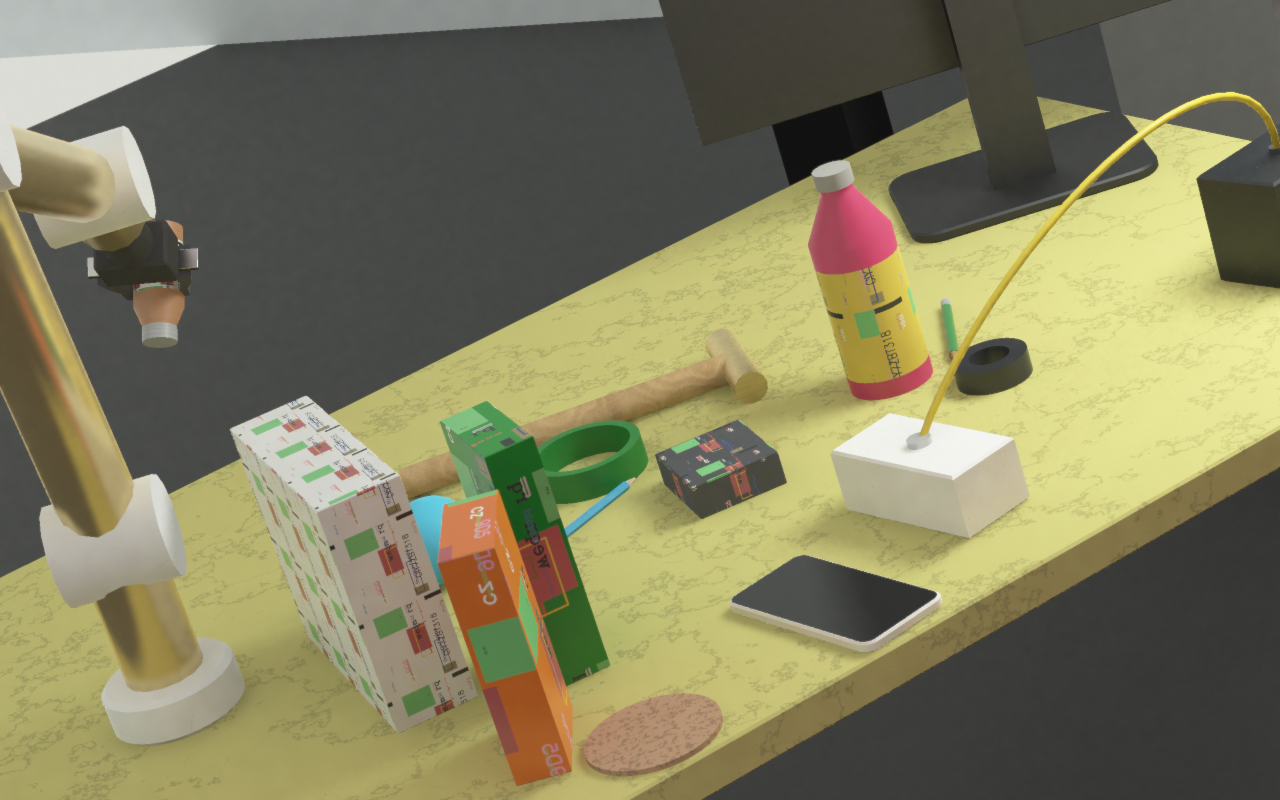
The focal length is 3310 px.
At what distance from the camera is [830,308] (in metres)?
2.542

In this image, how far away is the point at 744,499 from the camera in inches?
96.77

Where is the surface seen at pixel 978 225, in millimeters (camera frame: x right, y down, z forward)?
(287, -148, 2814)

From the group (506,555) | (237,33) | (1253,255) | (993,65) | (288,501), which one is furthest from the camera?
(237,33)

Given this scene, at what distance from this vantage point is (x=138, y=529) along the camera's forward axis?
2.321m

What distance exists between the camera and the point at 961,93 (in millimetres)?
5288

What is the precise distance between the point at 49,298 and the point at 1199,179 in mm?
881

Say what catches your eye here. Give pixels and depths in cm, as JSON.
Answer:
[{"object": "hammer", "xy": [624, 404], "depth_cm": 264.8}, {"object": "monitor", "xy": [896, 45], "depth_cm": 283.4}]

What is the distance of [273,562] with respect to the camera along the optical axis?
261.3cm

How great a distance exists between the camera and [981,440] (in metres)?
2.314

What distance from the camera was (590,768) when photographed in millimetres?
2154

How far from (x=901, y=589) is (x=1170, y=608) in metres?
1.383

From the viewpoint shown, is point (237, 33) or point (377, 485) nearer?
point (377, 485)

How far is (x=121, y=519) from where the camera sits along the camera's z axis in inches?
91.52

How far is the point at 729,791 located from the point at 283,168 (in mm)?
2759

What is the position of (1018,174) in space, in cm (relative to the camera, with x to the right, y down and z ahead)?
(32.6, -19.4, 285.8)

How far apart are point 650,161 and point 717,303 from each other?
8.567 feet

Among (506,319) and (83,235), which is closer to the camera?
(83,235)
